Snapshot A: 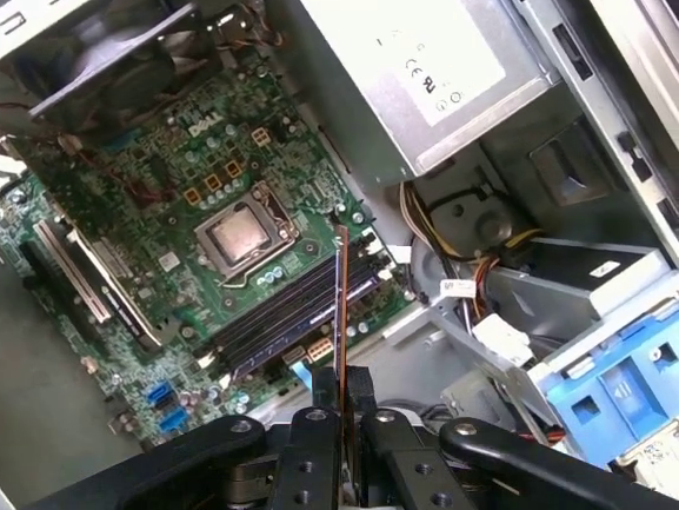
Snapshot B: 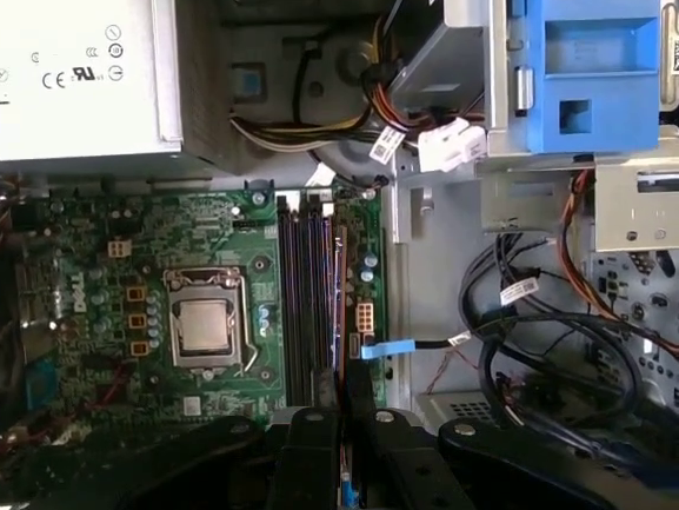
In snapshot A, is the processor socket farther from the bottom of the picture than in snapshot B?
yes
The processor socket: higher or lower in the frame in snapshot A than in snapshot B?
higher
